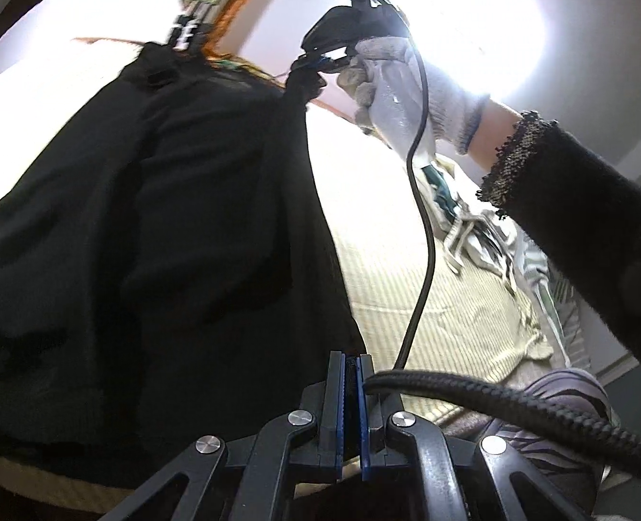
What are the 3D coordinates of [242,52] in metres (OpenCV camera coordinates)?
(-0.167, -0.426, 0.476)

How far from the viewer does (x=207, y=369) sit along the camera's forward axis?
13.2 cm

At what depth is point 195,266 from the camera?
0.539 ft

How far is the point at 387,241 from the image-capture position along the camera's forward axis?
0.325 metres

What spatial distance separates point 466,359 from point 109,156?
37.7cm

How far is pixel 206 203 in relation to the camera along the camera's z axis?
0.657ft

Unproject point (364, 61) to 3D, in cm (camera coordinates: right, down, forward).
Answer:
(3.7, -18.7, 22.8)

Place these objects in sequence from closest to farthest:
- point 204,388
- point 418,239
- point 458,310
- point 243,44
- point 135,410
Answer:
point 135,410 → point 204,388 → point 458,310 → point 418,239 → point 243,44

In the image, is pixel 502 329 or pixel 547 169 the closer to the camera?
pixel 547 169

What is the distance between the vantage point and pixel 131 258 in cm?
14.4

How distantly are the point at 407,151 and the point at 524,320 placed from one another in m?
0.421

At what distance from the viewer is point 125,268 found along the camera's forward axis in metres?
0.139

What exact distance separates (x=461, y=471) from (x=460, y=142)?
0.720 feet

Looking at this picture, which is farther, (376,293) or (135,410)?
(376,293)

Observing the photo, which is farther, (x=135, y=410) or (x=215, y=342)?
(x=215, y=342)

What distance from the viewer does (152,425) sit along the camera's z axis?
0.102 m

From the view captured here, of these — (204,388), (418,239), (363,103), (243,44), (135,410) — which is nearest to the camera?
(135,410)

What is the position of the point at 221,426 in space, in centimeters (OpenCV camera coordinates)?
(-4.8, 7.7, 11.7)

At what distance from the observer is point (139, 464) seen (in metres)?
0.088

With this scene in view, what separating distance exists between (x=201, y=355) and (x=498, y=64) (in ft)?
2.479

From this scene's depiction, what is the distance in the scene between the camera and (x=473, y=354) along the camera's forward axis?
0.918 feet

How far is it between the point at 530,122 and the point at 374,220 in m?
0.215

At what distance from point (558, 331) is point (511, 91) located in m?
0.652
